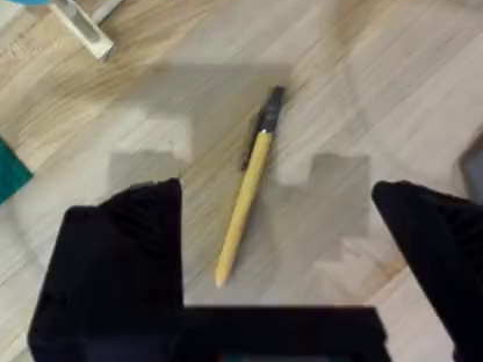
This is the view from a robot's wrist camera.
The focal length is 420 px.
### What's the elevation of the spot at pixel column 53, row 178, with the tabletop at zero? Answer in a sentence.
Relative to the tabletop, the height of the spot at pixel column 53, row 178 is 0.0 inches.

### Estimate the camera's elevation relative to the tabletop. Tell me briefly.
The lens's height over the tabletop is 11.8 inches.

